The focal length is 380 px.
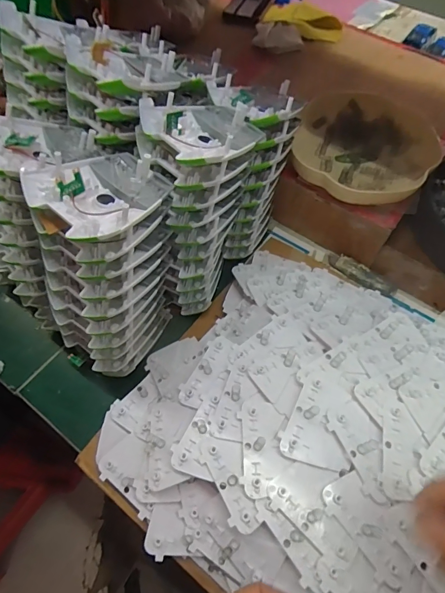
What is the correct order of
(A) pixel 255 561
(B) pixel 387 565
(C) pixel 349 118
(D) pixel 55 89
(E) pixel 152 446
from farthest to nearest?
1. (C) pixel 349 118
2. (D) pixel 55 89
3. (E) pixel 152 446
4. (A) pixel 255 561
5. (B) pixel 387 565

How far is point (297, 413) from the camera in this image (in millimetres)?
360

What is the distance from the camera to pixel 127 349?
42.7 cm

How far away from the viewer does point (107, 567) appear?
96.5 cm

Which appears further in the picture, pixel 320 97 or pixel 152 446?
pixel 320 97

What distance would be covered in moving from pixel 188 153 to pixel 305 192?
0.781 feet

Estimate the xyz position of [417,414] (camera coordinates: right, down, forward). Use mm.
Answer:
(182, 110, 354)

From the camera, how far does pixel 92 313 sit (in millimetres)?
374

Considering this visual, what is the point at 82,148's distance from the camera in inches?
15.31

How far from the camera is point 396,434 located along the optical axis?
1.132ft

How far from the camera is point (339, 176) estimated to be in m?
0.517

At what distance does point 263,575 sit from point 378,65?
78.5 cm

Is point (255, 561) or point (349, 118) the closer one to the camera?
point (255, 561)

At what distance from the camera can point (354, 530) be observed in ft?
1.037

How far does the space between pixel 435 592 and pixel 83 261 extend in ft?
1.251

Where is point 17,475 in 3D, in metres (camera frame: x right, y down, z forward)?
(-0.440, 0.383, 0.813)

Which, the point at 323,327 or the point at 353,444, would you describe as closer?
the point at 353,444

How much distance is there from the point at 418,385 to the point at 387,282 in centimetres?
20.3

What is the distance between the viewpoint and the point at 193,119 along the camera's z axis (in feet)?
1.273

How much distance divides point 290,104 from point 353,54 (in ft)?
1.339

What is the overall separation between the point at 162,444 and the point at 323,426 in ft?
0.531

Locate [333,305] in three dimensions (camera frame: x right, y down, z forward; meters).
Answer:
(0.132, 0.011, 0.453)

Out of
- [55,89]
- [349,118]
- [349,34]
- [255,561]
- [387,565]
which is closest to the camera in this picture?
[387,565]
